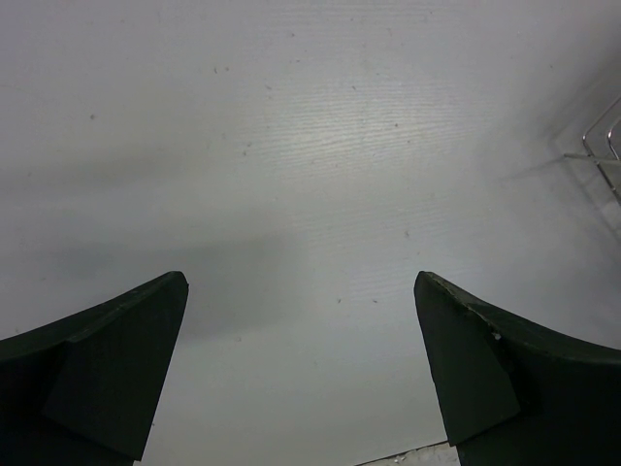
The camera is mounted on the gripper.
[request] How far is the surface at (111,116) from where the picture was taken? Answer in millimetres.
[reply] About 247 mm from the camera.
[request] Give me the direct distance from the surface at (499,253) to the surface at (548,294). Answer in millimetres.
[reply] Approximately 72 mm.
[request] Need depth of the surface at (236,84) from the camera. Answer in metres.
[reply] 0.260 m from the camera.
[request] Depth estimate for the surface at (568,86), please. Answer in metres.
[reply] About 0.313 m from the camera.
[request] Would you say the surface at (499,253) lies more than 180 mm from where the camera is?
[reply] Yes.
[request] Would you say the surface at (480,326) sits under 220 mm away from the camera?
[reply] Yes.
